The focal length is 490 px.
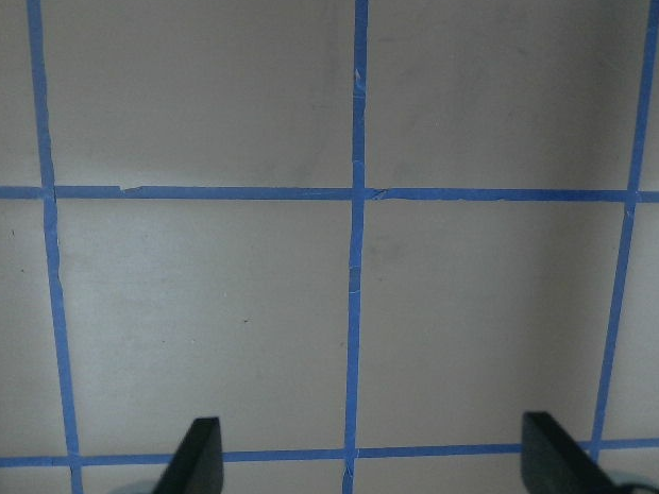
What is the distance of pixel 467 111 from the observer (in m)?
0.40

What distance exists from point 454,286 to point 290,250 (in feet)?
0.48

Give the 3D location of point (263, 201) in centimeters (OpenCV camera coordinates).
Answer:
(-5.4, -3.7, 40.5)

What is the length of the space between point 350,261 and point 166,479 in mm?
317

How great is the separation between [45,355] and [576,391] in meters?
0.48

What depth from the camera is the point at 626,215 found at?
1.412 feet

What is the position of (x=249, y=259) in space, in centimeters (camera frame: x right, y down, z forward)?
(-6.7, 1.1, 41.4)

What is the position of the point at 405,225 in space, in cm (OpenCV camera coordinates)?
(6.4, -1.8, 41.8)

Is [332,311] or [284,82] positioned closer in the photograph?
[284,82]

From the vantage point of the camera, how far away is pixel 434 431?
18.13 inches

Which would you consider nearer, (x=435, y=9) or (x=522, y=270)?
(x=435, y=9)

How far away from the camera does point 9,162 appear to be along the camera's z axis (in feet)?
1.26

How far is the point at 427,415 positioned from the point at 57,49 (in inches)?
17.02

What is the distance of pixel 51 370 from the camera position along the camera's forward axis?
421 millimetres

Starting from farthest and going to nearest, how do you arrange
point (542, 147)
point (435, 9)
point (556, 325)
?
point (556, 325) → point (542, 147) → point (435, 9)

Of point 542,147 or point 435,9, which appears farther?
point 542,147

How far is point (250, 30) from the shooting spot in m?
0.38

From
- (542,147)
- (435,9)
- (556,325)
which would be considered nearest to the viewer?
(435,9)

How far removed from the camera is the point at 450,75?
395 millimetres

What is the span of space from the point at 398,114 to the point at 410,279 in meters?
0.14

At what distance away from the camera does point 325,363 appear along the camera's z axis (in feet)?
1.44

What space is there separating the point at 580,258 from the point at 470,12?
23.0 cm

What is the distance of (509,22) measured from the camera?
391 mm
